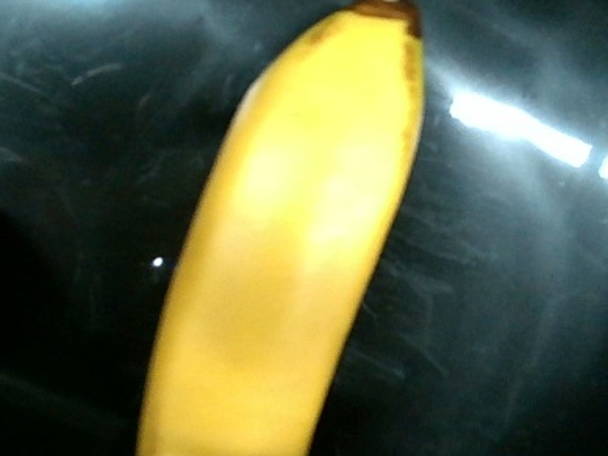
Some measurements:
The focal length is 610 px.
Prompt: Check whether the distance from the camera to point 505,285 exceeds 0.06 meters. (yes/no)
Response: yes

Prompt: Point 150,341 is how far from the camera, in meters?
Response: 0.145 meters

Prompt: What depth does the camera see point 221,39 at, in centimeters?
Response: 13.6 centimeters

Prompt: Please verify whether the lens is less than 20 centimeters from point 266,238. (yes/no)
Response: yes

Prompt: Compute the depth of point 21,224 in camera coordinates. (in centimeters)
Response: 14.1 centimeters

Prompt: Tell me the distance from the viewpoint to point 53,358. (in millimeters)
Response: 145 millimeters

